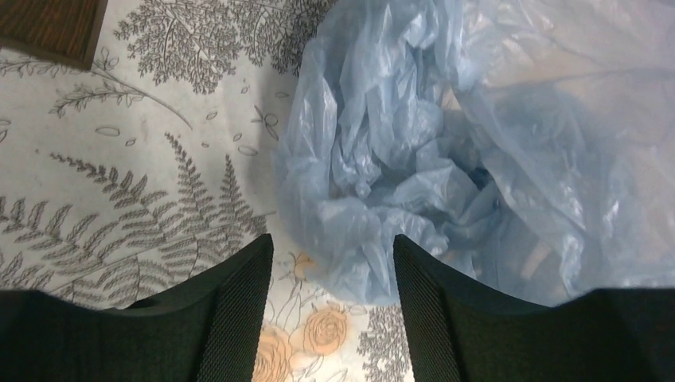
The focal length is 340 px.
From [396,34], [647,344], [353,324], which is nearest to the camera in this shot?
[647,344]

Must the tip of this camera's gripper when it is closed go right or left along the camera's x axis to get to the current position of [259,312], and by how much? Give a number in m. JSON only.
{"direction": "left", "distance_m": 0.026}

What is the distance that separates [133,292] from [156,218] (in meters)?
0.033

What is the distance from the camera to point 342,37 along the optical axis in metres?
0.142

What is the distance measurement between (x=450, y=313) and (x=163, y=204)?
132 mm

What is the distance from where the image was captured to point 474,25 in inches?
5.54

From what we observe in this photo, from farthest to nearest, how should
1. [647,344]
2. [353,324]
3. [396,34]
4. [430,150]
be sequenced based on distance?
[353,324] > [430,150] > [396,34] > [647,344]

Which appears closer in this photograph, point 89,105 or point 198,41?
point 89,105

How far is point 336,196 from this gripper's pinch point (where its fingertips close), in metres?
0.020

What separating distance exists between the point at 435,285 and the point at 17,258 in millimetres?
155

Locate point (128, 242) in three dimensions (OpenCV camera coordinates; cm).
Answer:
(-9.2, 2.1, 14.8)

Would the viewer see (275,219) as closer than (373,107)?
No

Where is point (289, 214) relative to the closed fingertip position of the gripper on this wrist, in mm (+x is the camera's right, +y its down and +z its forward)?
(-20, -10, 1)

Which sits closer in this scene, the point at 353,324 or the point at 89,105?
the point at 89,105

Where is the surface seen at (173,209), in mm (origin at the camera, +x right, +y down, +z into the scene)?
(-76, 7, 156)

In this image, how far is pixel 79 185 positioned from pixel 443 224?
16.2 cm

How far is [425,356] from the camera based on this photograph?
0.100m

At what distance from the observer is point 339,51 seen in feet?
0.474

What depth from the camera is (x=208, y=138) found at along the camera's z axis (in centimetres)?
16.4

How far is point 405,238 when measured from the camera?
0.142m

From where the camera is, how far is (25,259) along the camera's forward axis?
0.132 metres

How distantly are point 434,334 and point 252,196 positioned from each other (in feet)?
0.375

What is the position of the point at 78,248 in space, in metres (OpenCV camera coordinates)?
(-0.108, 0.022, 0.140)

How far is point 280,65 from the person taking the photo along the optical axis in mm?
181

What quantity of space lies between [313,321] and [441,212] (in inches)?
3.57

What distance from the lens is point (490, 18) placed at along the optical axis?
0.460 feet

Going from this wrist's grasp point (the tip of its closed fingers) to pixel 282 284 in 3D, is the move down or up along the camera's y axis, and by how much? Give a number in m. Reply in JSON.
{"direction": "down", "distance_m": 0.028}
